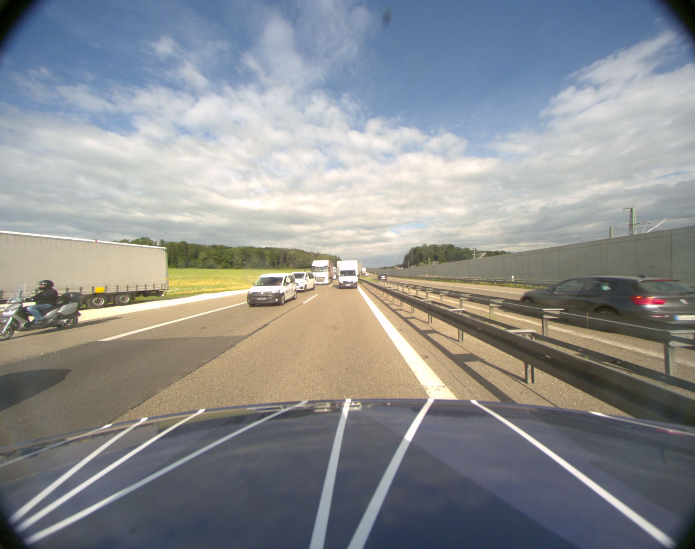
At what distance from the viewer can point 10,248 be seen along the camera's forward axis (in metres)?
11.3

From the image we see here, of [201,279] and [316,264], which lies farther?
[201,279]

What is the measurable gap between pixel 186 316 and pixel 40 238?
904 centimetres

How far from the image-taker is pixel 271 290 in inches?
497

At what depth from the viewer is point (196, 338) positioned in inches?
273

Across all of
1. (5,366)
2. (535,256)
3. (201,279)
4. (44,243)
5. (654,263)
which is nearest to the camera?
(5,366)

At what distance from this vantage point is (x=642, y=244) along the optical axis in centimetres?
2070

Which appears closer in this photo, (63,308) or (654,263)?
(63,308)

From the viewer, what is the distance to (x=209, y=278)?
77668 millimetres

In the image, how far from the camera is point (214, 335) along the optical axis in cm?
727

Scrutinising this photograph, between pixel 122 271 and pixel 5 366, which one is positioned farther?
pixel 122 271

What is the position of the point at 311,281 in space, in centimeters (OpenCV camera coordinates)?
(-376, 44, 2476)

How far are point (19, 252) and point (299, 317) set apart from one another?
14032 millimetres

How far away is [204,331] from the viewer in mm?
7851

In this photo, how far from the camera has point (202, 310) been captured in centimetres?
1282

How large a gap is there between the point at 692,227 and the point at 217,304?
111 feet

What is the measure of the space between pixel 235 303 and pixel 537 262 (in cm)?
3630

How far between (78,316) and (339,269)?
20291 millimetres

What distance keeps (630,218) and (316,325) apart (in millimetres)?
57468

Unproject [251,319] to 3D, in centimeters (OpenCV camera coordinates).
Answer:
(-391, 169, 978)

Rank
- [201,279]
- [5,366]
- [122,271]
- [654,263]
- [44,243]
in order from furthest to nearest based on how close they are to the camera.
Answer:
[201,279], [654,263], [122,271], [44,243], [5,366]

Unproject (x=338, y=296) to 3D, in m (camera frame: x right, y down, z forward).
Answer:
(-0.78, 1.43, 18.58)

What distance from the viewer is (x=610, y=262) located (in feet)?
76.5
